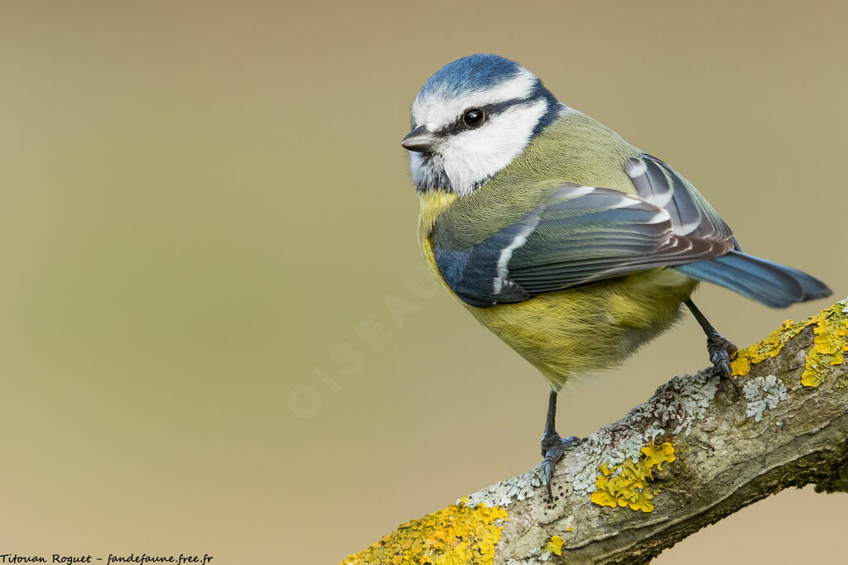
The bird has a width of 4.5 cm.
